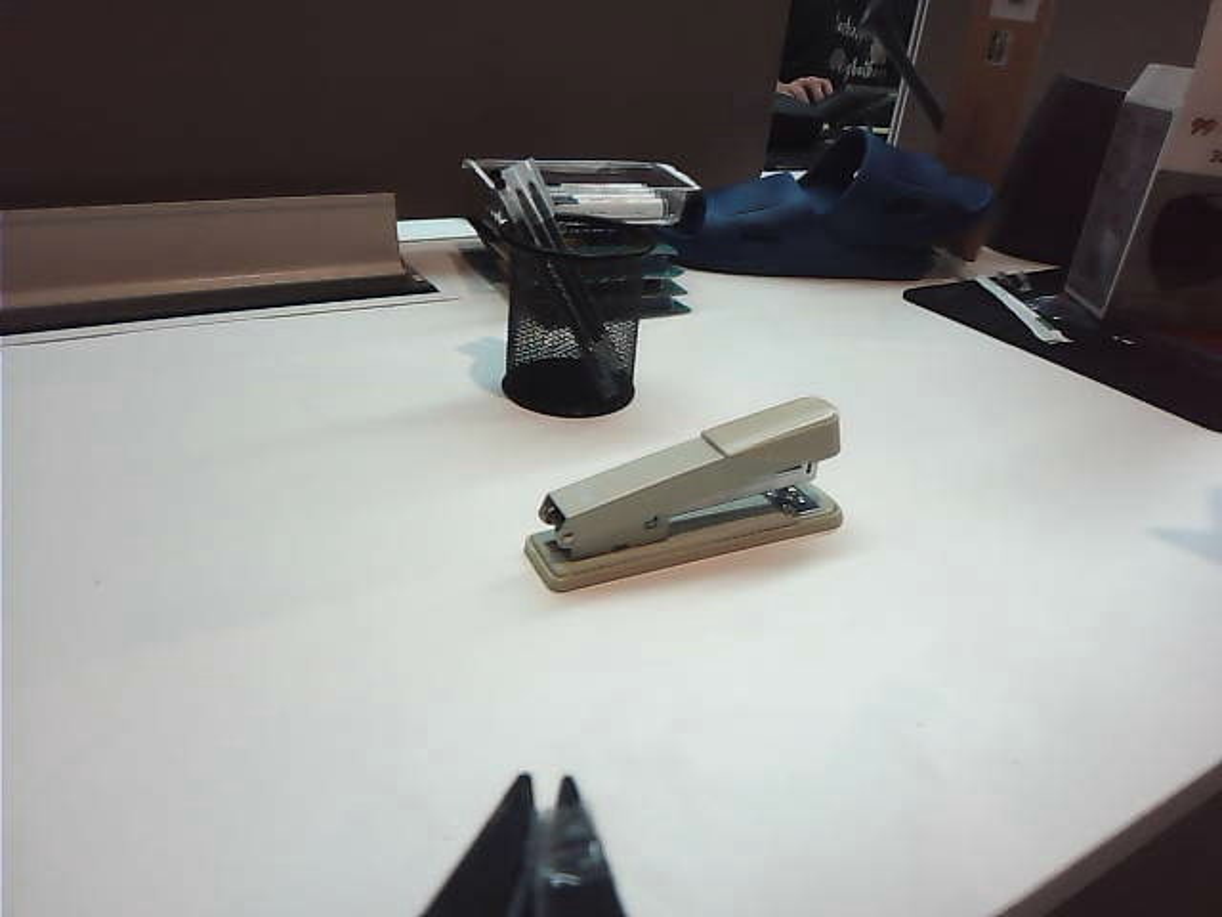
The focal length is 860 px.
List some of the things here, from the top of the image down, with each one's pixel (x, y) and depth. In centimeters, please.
1. clear plastic tray: [638, 193]; 71.1 cm
2. pen: [527, 203]; 51.5 cm
3. blue clog shoe: [869, 207]; 77.3 cm
4. black mesh pen holder: [573, 316]; 49.6 cm
5. black mat: [1180, 377]; 64.3 cm
6. beige stapler: [743, 482]; 39.4 cm

